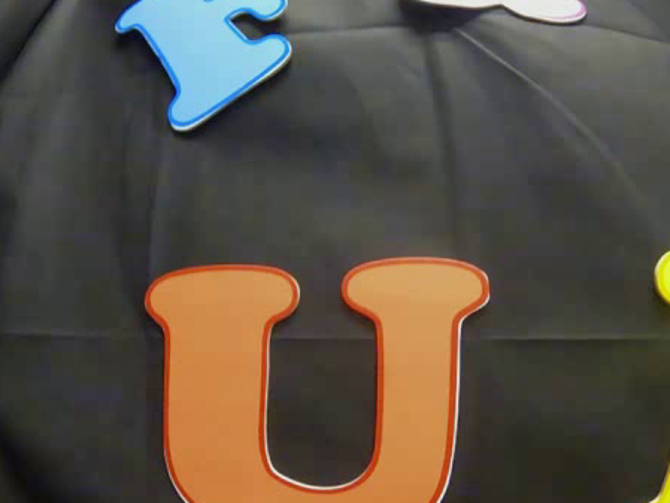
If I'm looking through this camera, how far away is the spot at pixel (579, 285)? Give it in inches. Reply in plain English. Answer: 14.1 inches from the camera.
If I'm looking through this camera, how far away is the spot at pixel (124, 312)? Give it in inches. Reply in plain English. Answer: 16.7 inches from the camera.
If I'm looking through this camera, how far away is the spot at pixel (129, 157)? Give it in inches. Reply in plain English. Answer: 19.2 inches from the camera.
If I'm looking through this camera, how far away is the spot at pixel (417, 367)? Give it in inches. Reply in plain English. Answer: 14.3 inches from the camera.
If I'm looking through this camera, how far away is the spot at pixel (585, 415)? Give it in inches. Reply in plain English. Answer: 12.8 inches from the camera.
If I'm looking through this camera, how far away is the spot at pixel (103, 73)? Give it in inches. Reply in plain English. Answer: 21.4 inches from the camera.
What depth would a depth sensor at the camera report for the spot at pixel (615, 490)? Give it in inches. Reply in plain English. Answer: That's 11.9 inches.
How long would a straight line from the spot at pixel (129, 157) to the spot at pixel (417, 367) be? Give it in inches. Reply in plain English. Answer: About 15.3 inches apart.
